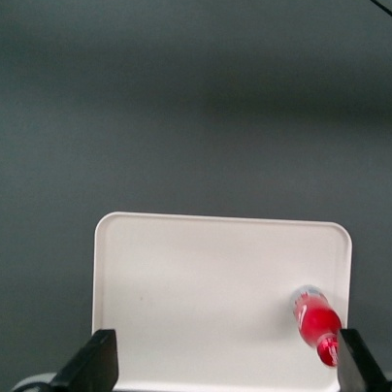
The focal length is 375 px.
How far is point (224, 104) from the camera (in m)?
0.54
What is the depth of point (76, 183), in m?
0.54
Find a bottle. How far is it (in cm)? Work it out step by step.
Position in the image: (317, 323)
Edges: (304, 339), (336, 315)
Span in the image = √((336 - 304)² + (339 - 315)²) = 40 px
Real span ≈ 4.7 cm
Distance from the camera = focal length × real span / span in the image = 375 × 4.7 / 40 = 44.1 cm
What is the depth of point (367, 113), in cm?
54.2
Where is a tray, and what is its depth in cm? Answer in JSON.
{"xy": [205, 294], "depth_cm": 54.6}
